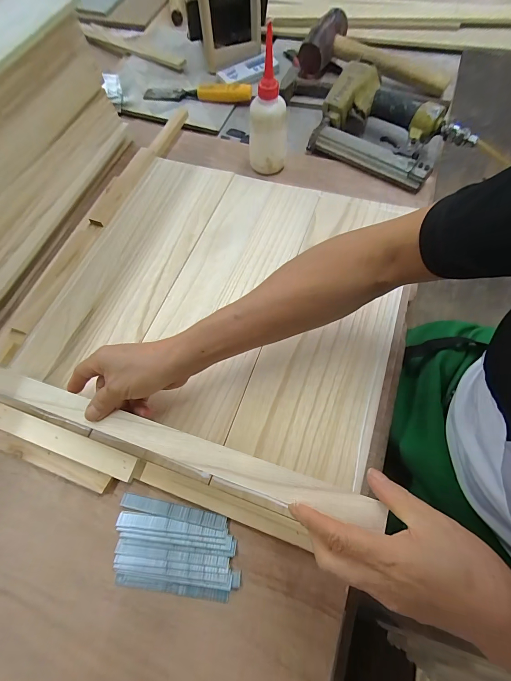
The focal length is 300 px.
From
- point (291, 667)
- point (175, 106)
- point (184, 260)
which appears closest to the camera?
point (291, 667)

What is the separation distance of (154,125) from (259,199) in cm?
35.3

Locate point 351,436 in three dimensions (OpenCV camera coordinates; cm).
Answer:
(10.6, 10.9, 33.2)

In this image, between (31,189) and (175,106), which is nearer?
(31,189)

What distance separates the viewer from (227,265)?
45.7 centimetres

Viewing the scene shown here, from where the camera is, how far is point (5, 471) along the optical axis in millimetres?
337

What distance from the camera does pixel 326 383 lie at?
1.191 feet

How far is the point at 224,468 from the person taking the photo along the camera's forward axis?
0.267m

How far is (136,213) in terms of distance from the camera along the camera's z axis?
0.514m

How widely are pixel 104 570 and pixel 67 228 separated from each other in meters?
0.503

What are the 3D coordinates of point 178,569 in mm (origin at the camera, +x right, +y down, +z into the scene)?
(-75, 225, 276)

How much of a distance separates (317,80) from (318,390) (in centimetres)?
65.9

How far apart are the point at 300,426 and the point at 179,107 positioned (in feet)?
2.297

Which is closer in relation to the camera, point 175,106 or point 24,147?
point 24,147

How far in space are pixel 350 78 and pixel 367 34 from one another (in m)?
0.290

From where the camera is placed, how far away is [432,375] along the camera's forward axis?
39.2 centimetres

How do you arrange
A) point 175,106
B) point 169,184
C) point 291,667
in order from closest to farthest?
point 291,667, point 169,184, point 175,106

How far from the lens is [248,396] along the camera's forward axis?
0.360m

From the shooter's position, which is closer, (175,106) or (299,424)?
(299,424)

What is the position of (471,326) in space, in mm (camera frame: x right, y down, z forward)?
(310, -16, 445)

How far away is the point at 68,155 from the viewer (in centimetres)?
53.1

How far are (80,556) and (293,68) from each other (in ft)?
3.062

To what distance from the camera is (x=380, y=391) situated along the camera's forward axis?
360 mm
